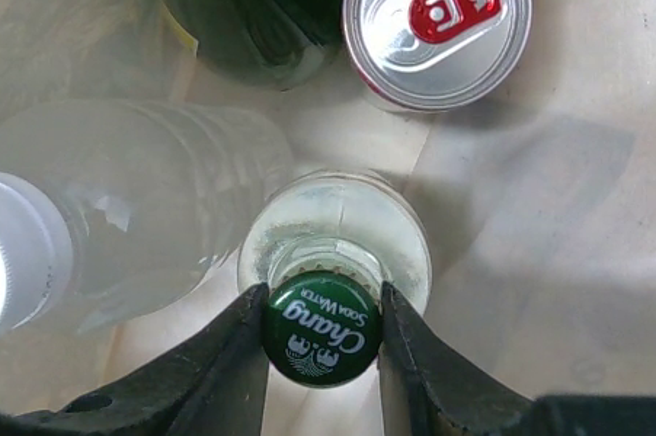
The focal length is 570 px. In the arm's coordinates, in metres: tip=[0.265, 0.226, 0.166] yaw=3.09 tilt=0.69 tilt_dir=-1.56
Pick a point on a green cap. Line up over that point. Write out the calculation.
Green cap: at (322, 330)
Spot straight below the gripper: (323, 300)
Error right in the image ≈ 0.001 m
Error up in the image ≈ -0.003 m
Image right, in the arm's axes = (cos(yaw), sin(yaw)) = (cos(3.09), sin(3.09)) = (-0.999, 0.052)
Image up, in the arm's axes = (-sin(yaw), cos(yaw)) = (-0.052, -0.999)
Move = error right * image right + error up * image up = 0.001 * (-0.999, 0.052) + (-0.003) * (-0.052, -0.999) = (-0.001, 0.003) m
Goal = tip + move = (0.265, 0.226) + (-0.001, 0.003) = (0.264, 0.229) m
Distance to move = sqrt((-0.001)^2 + 0.003^2) = 0.003 m
Lined up already (within 0.02 m)? 0.003 < 0.02, so yes
